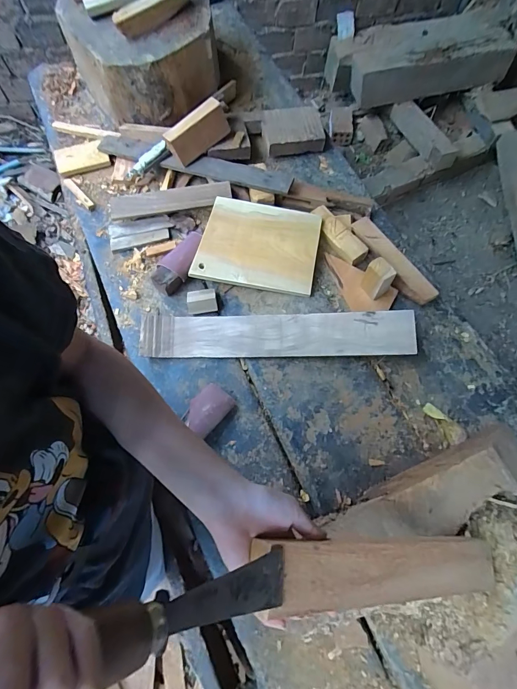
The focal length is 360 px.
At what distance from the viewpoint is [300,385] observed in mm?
703

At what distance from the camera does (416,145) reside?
1.610 meters

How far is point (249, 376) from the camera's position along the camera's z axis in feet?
2.339

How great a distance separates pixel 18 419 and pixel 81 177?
32.78 inches

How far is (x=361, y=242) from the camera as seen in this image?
78.0 centimetres

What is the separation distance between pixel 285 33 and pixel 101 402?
2034 mm

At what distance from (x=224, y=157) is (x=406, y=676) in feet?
3.281

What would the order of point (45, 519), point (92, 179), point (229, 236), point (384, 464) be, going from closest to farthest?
point (45, 519) < point (384, 464) < point (229, 236) < point (92, 179)

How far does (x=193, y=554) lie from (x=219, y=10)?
1435mm

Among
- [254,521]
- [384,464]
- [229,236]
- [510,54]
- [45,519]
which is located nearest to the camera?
[45,519]

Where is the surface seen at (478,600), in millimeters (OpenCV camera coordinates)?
(256, 298, 460)

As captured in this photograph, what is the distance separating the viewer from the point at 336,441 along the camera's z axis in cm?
67.2

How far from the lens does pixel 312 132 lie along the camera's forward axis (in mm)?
862

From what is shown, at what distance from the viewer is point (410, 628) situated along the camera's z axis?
53.9 cm

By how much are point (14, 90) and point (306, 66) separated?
4.601 feet

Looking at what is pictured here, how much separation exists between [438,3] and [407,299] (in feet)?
6.012

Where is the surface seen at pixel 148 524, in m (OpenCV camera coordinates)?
(-0.128, 0.206, 0.426)

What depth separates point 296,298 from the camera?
2.506 ft

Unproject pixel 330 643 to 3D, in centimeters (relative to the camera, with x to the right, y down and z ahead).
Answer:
(10.5, 44.1, 57.3)

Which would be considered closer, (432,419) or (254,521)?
(254,521)

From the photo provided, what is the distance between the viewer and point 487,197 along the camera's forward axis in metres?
1.671

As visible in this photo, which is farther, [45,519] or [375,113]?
[375,113]
